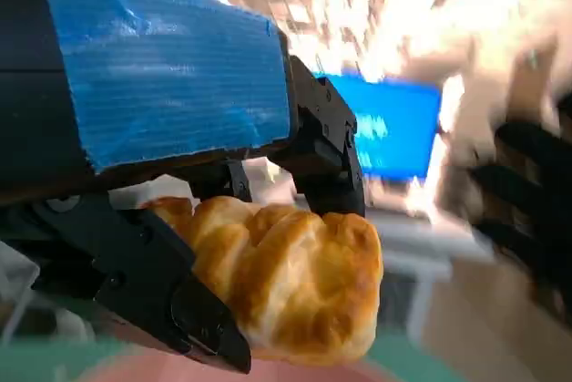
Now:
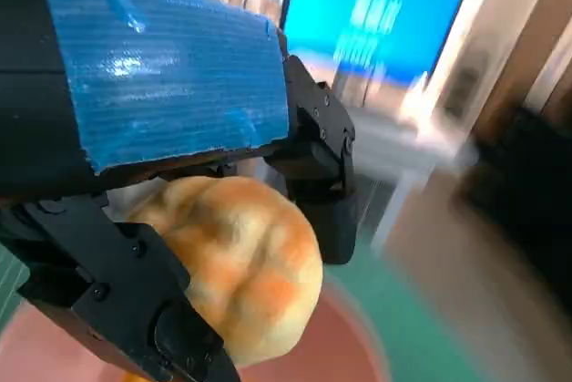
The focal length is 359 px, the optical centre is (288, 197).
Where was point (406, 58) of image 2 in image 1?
[400, 160]
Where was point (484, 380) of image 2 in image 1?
out of view
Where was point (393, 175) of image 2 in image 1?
[415, 270]
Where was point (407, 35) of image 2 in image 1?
[397, 139]
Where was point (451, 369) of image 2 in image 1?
out of view
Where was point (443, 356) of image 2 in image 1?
out of view
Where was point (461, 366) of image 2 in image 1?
out of view
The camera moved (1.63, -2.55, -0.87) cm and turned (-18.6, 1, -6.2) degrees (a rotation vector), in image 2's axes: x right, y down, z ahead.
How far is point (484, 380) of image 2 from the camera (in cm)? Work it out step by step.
In image 1: out of view, so can't triangulate
Depth by eye ≈ 34.3 cm
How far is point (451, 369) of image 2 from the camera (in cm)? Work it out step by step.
In image 1: out of view, so can't triangulate
Depth by eye ≈ 34.5 cm
